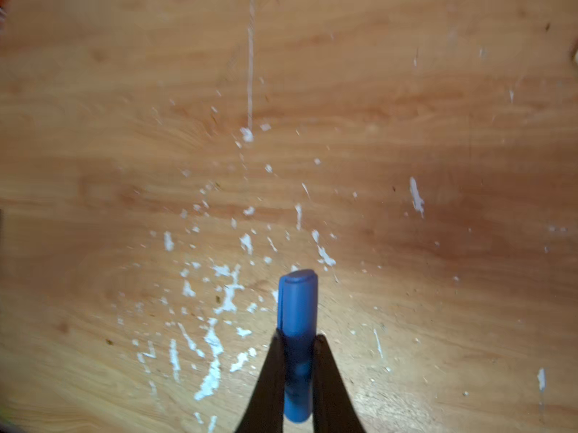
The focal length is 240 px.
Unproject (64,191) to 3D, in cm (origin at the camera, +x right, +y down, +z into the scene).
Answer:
(-30.8, -3.3, 34.8)

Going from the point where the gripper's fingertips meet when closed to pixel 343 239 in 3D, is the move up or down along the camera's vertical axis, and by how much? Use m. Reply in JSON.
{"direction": "up", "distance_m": 0.029}

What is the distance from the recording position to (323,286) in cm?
21.4

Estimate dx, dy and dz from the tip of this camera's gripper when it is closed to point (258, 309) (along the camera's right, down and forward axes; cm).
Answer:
(-3.1, 3.3, 13.6)

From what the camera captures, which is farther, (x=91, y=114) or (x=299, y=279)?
(x=91, y=114)

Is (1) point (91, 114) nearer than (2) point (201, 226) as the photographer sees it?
No

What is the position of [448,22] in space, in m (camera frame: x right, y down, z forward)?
(0.144, -0.165, 0.208)

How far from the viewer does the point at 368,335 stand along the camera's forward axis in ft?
0.646

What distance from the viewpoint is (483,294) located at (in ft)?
0.573

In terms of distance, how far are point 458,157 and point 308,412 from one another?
0.660ft

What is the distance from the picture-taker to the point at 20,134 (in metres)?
0.404

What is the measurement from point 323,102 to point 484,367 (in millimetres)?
243

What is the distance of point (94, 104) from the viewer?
355mm

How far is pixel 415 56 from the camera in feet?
0.703

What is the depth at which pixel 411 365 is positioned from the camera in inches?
7.25

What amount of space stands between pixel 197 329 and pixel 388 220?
0.209 metres

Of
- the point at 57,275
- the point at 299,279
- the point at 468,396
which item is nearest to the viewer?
the point at 299,279

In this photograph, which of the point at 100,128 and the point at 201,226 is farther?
the point at 100,128

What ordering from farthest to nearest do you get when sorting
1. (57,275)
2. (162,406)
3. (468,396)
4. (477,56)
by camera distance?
(57,275) > (162,406) > (477,56) > (468,396)

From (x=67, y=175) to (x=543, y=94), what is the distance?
0.536m

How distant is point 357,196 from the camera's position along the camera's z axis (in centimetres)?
21.5

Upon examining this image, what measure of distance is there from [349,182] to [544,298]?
6.26 inches

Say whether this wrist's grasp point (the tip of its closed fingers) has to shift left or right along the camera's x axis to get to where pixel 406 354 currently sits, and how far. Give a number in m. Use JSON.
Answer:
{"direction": "right", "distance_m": 0.088}

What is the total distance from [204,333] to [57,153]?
0.340 metres

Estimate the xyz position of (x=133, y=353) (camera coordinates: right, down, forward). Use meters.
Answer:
(-0.165, 0.137, 0.271)

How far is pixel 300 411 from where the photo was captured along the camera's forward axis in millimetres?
89

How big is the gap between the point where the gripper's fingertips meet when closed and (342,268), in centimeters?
12.3
